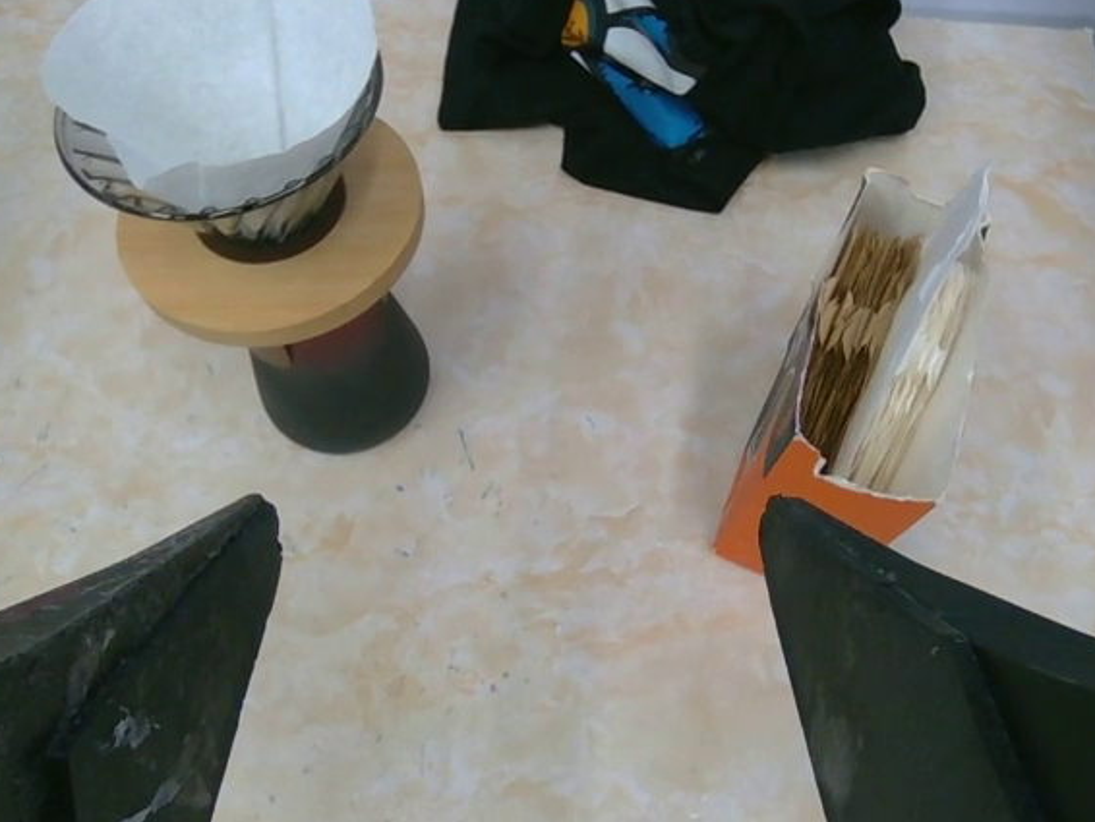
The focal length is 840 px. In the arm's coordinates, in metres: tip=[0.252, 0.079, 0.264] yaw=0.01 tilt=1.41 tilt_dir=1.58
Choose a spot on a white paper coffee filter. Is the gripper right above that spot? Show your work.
White paper coffee filter: pixel (211, 57)
Going straight down, the gripper lands at: (549, 743)
Error right in the image: about -0.118 m
Error up in the image: about 0.202 m
Image right, in the arm's axes = (cos(yaw), sin(yaw)) = (cos(0.01), sin(0.01)) = (1.000, 0.010)
Image up, in the arm's axes = (-sin(yaw), cos(yaw)) = (-0.010, 1.000)
Move = error right * image right + error up * image up = -0.118 * (1.000, 0.010) + 0.202 * (-0.010, 1.000) = (-0.120, 0.201) m
New position = tip + move = (0.252, 0.079) + (-0.120, 0.201) = (0.132, 0.280) m
Distance to move = sqrt((-0.120)^2 + 0.201^2) = 0.234 m
Lined up (within 0.02 m)? 0.234 >= 0.02, so no
